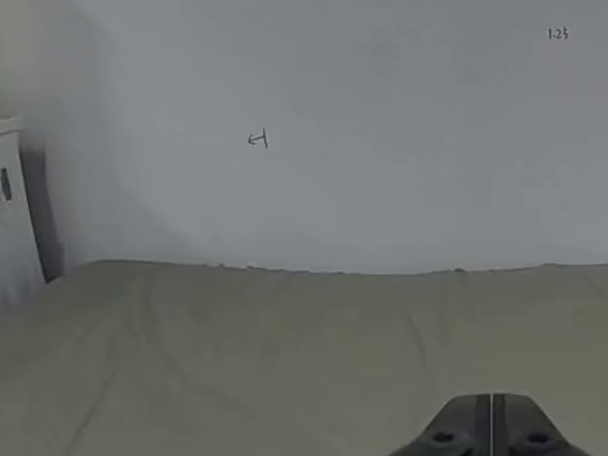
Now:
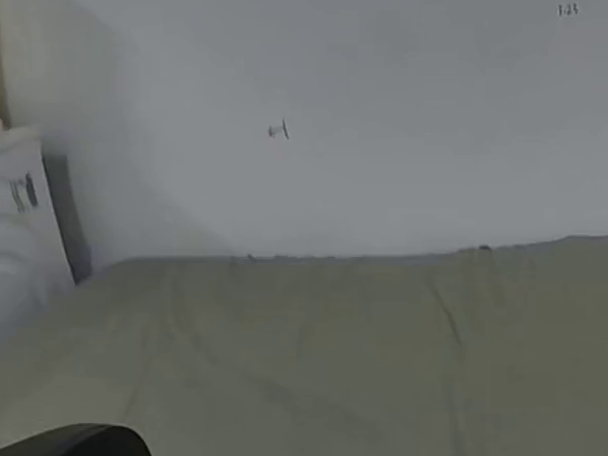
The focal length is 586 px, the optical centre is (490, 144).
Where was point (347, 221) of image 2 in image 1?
[322, 235]
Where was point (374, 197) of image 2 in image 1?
[351, 213]
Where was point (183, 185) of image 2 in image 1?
[159, 188]
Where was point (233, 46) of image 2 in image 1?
[218, 51]
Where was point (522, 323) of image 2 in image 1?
[494, 352]
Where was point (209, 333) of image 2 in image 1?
[175, 343]
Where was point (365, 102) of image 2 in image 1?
[348, 116]
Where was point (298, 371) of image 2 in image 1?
[263, 389]
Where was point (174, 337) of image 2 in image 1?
[140, 345]
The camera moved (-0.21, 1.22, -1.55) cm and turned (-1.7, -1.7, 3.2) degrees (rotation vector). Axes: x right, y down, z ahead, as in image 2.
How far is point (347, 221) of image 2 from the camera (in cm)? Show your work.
In image 1: (322, 235)
Lens distortion: small
With the camera's turn undone = (322, 235) rotated by (1.7, 1.7, -3.2) degrees = (346, 225)
Parallax in y = 225 - 221 = 4 px, too small to triangulate
Depth by eye ~ 127.7 cm
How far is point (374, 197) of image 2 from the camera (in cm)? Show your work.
In image 1: (351, 213)
Lens distortion: small
With the camera's turn undone = (351, 213) rotated by (1.7, 1.7, -3.2) degrees = (373, 202)
Parallax in y = 202 - 197 = 5 px, too small to triangulate
Depth by eye ~ 126.5 cm
